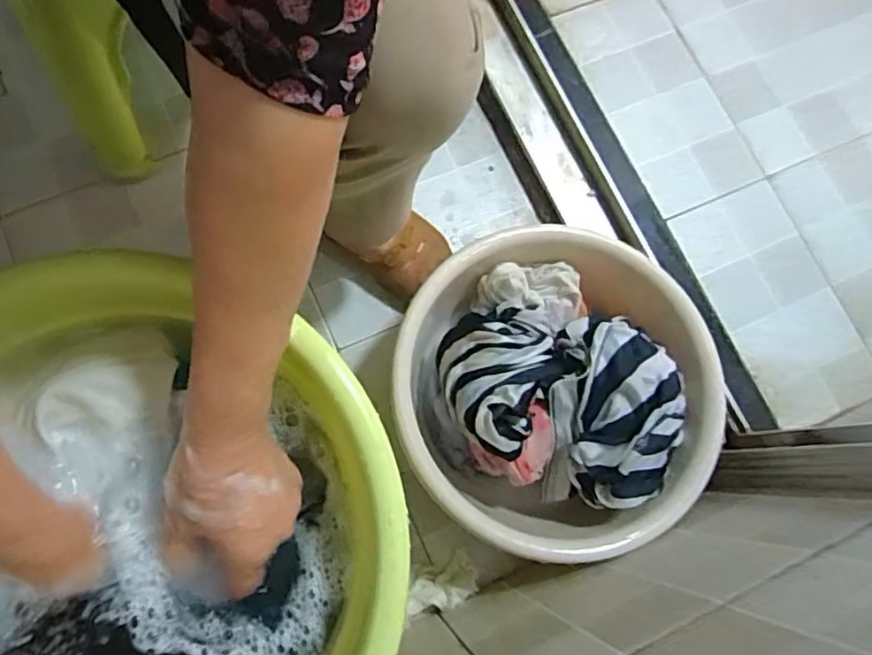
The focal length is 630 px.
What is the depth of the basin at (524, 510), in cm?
64.0
